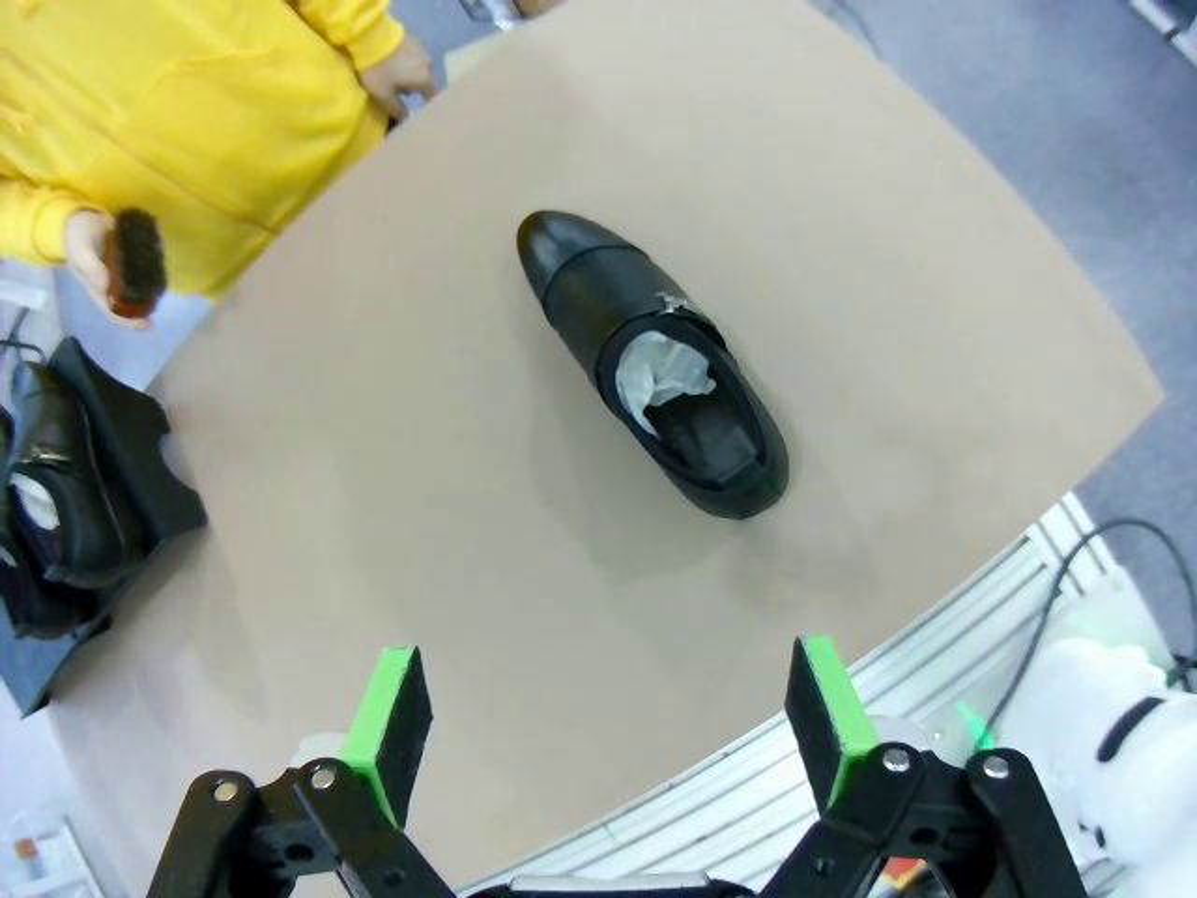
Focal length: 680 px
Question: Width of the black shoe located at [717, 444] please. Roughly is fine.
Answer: 8 centimeters

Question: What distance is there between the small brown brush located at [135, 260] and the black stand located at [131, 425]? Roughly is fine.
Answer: 16 centimeters

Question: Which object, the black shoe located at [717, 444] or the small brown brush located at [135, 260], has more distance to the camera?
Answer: the small brown brush

